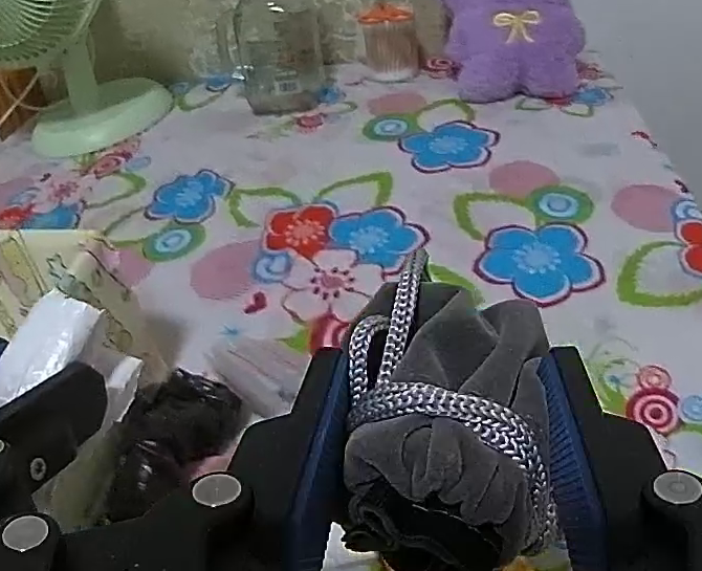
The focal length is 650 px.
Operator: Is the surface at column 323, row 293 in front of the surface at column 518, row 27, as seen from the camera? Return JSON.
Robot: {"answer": true}
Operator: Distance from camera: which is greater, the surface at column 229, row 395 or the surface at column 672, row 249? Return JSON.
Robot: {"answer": "surface at column 672, row 249"}
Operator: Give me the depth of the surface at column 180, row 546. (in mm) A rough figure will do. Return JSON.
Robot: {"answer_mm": 71}
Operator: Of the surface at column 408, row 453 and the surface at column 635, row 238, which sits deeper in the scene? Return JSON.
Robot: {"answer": "surface at column 635, row 238"}
